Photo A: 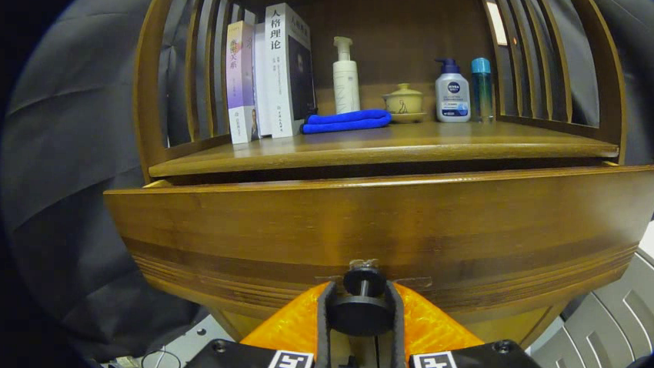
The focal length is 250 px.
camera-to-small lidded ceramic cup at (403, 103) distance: 403 mm.
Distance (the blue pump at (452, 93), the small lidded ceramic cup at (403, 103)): 93 mm.
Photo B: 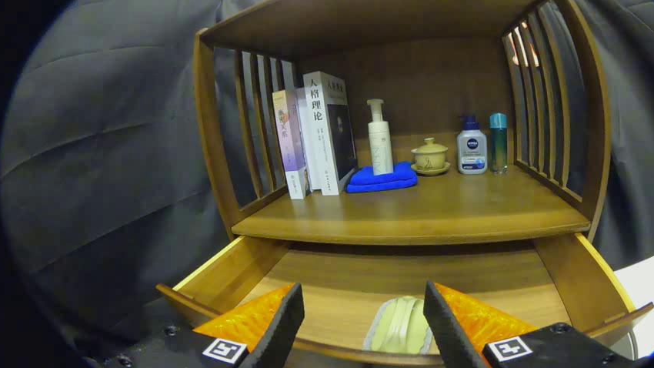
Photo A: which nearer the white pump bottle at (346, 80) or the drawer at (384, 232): The drawer.
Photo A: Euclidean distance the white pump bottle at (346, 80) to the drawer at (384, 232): 355 mm.
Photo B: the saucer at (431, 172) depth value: 486 mm.
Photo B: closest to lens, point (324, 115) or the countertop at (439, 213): The countertop at (439, 213).
